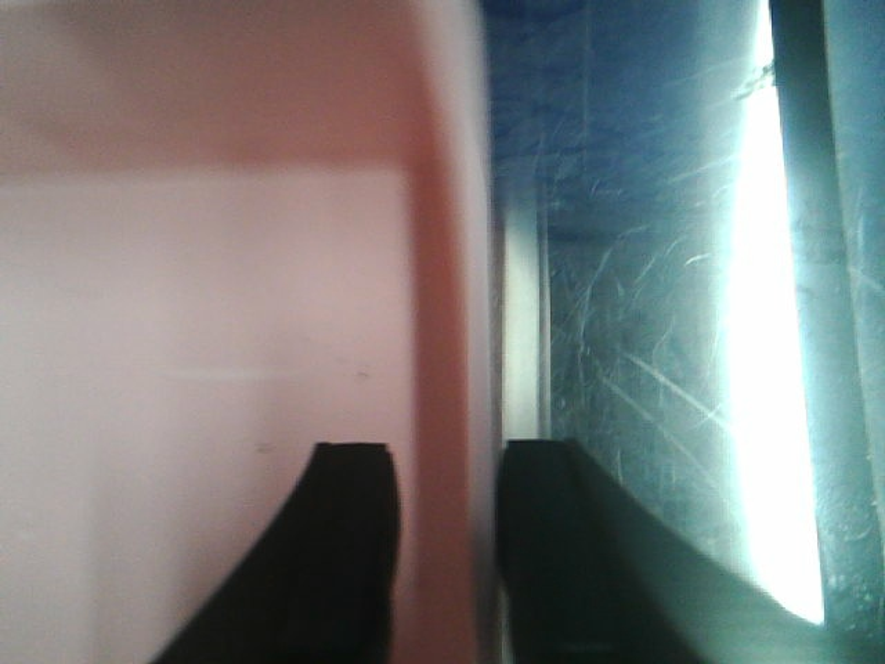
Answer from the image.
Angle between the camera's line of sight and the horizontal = 78 degrees
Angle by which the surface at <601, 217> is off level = 0 degrees
